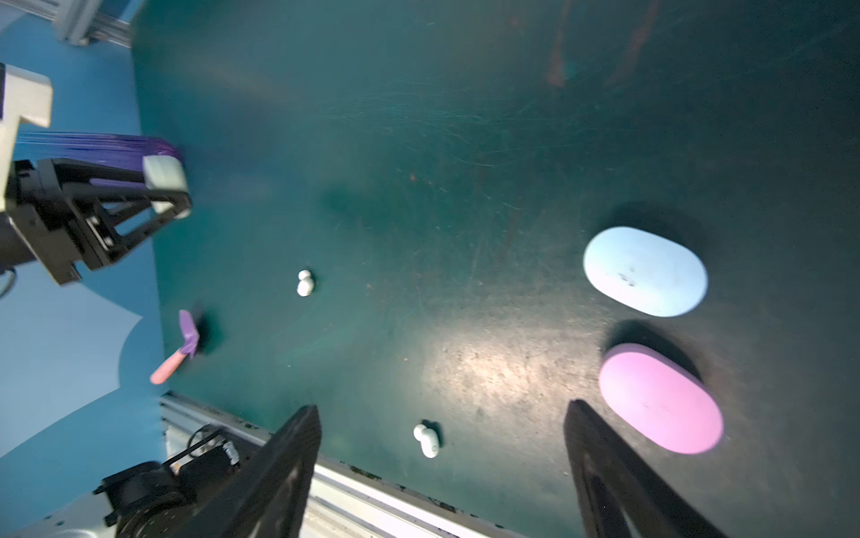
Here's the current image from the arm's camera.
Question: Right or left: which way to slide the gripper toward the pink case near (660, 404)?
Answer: right

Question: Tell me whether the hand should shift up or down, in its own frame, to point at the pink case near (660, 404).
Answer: down

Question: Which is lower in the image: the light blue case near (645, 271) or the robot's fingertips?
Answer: The robot's fingertips.

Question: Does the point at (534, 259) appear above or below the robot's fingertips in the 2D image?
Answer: Above.

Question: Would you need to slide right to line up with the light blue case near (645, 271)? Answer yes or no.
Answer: Yes.

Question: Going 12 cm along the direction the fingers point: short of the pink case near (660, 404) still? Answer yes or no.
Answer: No.

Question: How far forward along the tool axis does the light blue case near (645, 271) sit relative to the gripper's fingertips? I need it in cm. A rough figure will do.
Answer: 8

